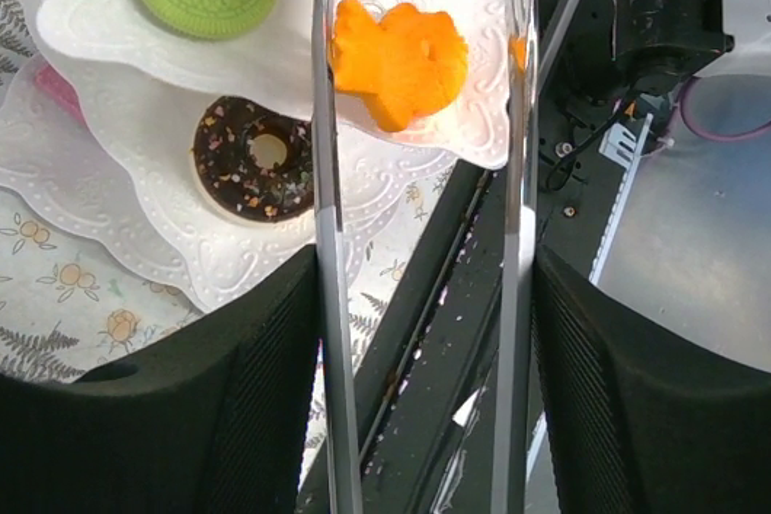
Give a pixel on the orange cake, and its distance along the optical axis in centimetres.
column 399, row 61, 20 cm

